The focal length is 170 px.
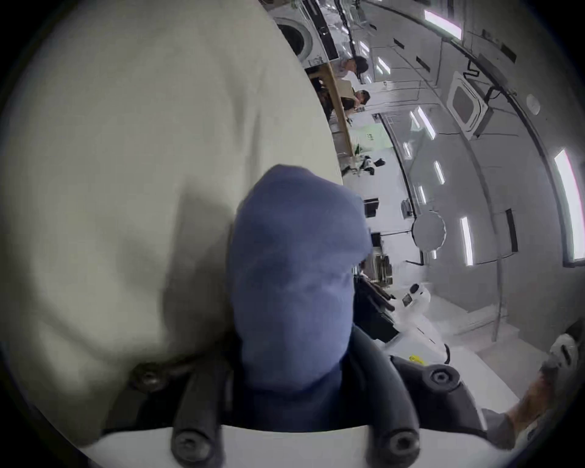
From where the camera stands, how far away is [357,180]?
548.2cm

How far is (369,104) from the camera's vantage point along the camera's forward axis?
16.156 ft

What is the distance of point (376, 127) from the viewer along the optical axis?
14.539ft

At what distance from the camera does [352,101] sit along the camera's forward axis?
1872mm

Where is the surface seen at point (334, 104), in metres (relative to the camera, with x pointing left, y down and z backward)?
(-0.404, -1.275, -1.355)

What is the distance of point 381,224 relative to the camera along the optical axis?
541.2 centimetres

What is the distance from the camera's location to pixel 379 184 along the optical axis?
5.432m

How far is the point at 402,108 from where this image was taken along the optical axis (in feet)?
15.666

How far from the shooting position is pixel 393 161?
537.7 cm

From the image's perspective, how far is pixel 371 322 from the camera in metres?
0.179
